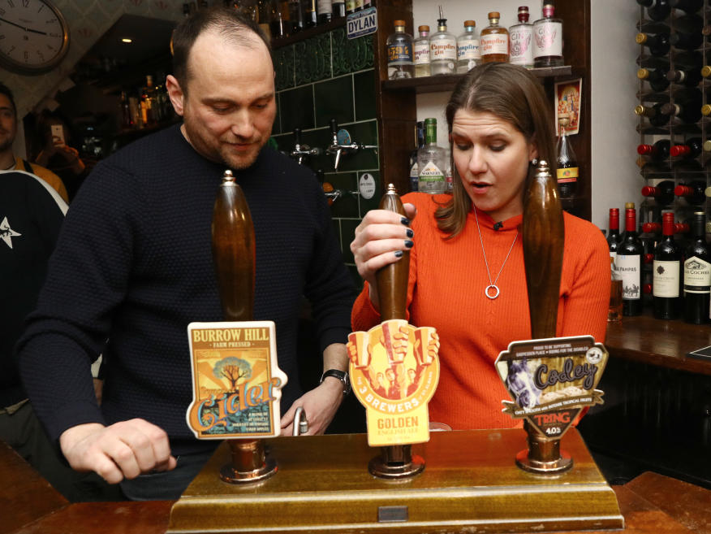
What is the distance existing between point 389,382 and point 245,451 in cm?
20

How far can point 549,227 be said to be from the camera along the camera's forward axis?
66 centimetres

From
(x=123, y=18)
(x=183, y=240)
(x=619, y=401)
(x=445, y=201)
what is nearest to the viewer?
(x=183, y=240)

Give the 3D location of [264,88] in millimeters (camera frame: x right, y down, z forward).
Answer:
(-163, -318, 1079)

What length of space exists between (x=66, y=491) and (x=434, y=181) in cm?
178

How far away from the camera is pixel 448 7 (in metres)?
2.48

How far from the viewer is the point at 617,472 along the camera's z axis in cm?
218

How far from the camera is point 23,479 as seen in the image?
3.46ft

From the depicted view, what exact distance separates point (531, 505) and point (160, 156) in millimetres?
947

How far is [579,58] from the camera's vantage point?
2362mm

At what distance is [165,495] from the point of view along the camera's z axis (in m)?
1.18

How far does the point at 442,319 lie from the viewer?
4.27ft

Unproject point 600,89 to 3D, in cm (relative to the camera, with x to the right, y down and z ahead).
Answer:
(100, -72, 247)

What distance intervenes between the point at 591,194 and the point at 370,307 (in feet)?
5.55

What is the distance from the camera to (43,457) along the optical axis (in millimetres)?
2271

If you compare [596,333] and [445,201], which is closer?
[596,333]

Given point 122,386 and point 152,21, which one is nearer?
point 122,386

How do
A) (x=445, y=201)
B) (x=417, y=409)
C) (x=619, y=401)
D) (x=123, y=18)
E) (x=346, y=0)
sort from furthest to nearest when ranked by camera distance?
(x=123, y=18) > (x=346, y=0) > (x=619, y=401) > (x=445, y=201) > (x=417, y=409)

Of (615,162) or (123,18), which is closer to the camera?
(615,162)

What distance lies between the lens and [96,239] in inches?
43.5

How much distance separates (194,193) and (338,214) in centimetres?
183

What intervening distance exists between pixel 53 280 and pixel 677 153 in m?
2.21

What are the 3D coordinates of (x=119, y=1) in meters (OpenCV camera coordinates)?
(-1.59, -1.79, 4.08)
